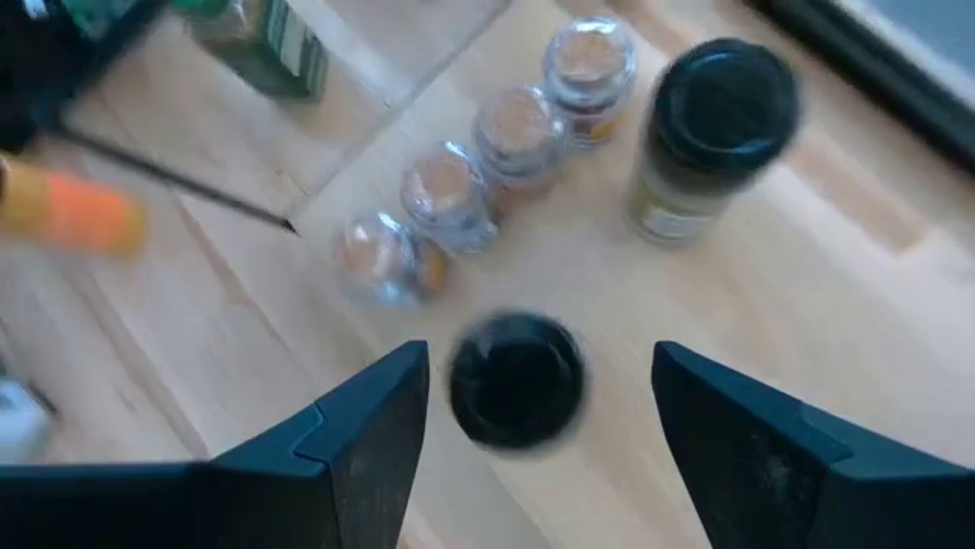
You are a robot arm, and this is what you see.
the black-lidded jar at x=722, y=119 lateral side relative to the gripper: right
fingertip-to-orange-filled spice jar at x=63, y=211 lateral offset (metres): left by 0.28
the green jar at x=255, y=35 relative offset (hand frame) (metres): left by 0.15, up by 0.09 and forward by 0.21
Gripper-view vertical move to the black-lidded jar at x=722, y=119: up
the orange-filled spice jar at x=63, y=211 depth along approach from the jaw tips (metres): 0.20
